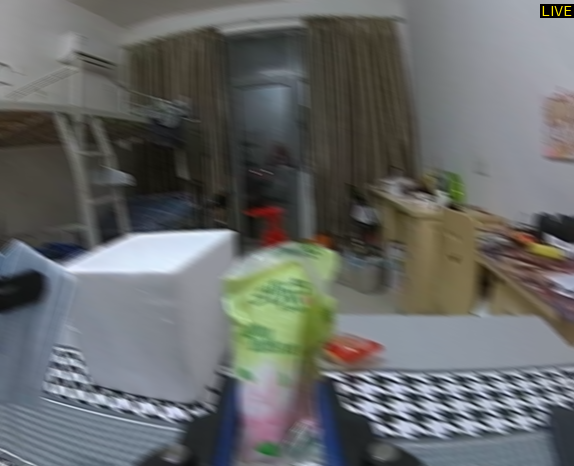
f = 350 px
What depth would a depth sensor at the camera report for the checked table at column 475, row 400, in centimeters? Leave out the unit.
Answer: 31.7
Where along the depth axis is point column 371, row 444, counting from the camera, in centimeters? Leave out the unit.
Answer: 7.5
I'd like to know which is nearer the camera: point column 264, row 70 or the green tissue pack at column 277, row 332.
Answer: green tissue pack at column 277, row 332
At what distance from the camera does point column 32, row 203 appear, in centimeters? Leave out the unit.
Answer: 237.1
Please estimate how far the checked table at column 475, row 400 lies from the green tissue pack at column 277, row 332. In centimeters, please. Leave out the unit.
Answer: 33.9
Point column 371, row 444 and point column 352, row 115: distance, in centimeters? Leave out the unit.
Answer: 382.4
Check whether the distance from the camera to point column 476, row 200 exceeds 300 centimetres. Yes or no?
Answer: No.
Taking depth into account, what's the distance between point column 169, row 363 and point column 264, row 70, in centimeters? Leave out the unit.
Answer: 400.0
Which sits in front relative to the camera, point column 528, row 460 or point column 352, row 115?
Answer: point column 528, row 460
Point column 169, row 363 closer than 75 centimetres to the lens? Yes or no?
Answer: Yes.
